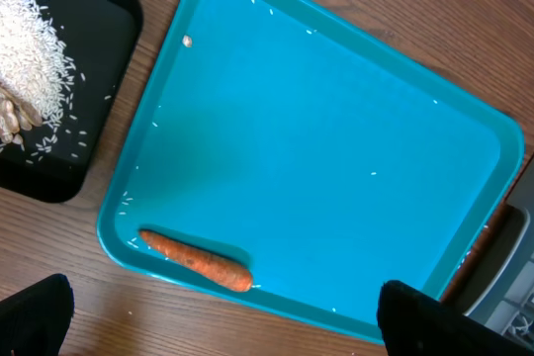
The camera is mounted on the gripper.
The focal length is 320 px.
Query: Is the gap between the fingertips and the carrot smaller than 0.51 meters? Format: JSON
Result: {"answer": true}
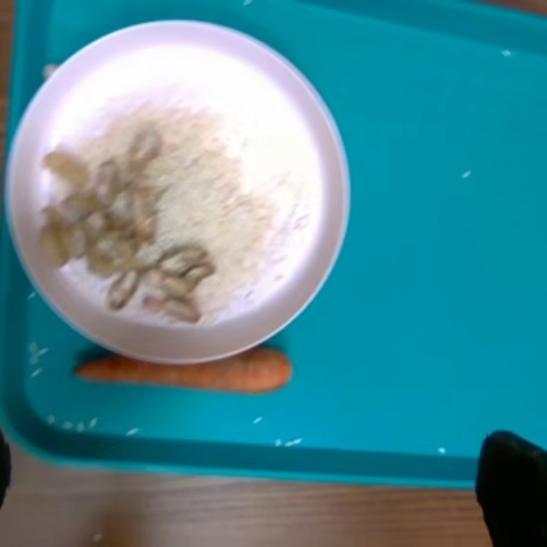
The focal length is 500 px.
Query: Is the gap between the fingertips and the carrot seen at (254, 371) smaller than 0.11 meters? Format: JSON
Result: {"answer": false}
